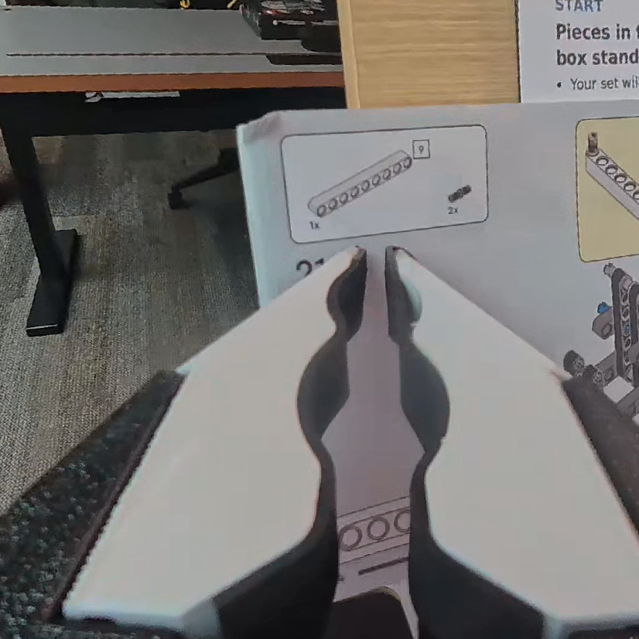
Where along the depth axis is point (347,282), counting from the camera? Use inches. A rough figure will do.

approx. 5 inches

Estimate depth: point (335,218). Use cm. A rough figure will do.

approx. 15 centimeters

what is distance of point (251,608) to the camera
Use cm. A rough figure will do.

approx. 7 centimeters

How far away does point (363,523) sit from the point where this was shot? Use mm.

approx. 166 millimeters

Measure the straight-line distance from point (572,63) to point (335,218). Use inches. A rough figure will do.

approx. 3 inches

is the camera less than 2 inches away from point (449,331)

no

